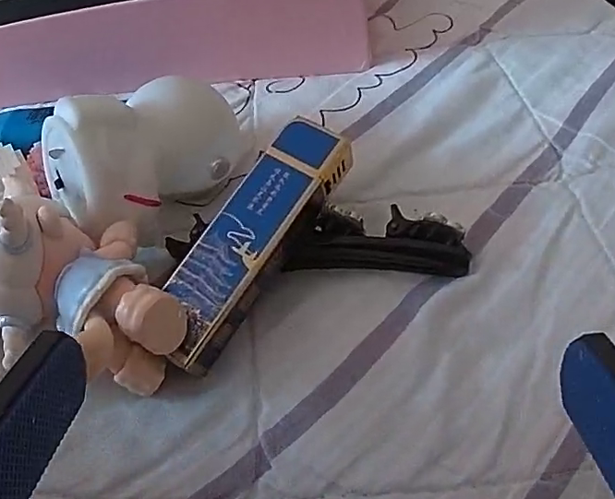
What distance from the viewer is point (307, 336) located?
154mm

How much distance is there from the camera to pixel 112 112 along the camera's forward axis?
16.3cm

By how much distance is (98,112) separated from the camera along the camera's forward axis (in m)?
0.160

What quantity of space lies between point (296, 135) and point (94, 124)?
2.37 inches

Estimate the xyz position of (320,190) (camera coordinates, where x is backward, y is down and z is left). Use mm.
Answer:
(-160, -17, -4)

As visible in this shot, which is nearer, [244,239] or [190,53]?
[244,239]

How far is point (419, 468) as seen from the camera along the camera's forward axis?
12.5 centimetres

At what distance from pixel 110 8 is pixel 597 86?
0.211 metres

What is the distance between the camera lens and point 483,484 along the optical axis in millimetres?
119

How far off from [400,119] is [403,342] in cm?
9.7

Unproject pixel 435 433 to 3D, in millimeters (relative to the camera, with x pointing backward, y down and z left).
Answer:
(-130, 45, -30)

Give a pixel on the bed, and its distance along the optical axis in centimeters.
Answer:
[516,194], 17.7 centimeters

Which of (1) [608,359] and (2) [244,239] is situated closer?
(1) [608,359]

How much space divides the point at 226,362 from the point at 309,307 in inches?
1.10

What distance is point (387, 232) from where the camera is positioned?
0.165m

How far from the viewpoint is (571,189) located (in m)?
0.174

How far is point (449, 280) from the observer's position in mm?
159
